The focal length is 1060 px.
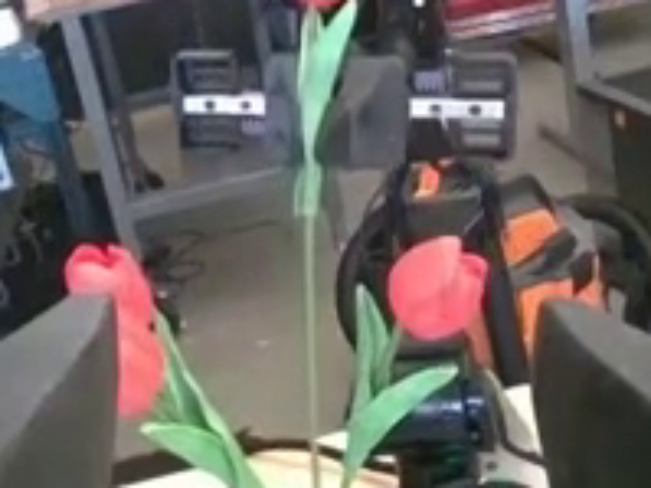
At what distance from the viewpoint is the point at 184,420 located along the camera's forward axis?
47.6cm

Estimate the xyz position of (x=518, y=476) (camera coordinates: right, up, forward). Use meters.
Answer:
(0.128, -0.156, 0.751)

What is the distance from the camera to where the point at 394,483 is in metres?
0.766

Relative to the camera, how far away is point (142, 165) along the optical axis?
119.15 inches

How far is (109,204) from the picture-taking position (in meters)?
2.765

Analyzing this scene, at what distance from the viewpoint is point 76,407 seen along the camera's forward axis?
0.084m

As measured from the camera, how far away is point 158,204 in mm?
2834

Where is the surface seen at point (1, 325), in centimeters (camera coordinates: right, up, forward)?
(-88.0, -21.9, 281.9)

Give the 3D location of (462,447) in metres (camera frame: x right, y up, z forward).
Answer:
(0.086, -0.129, 0.705)

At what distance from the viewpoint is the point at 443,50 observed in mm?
566

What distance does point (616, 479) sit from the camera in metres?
0.091

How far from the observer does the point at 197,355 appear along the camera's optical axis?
270.1 centimetres
